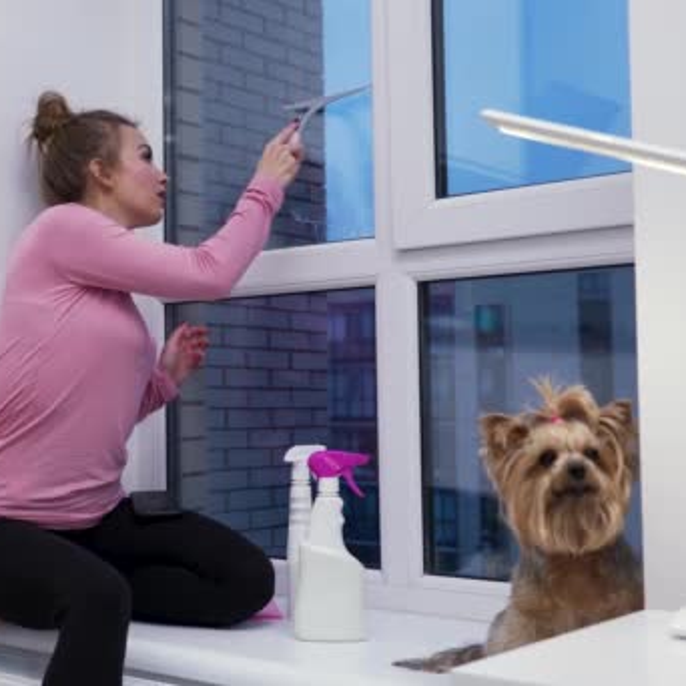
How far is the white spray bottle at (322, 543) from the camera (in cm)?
164.6
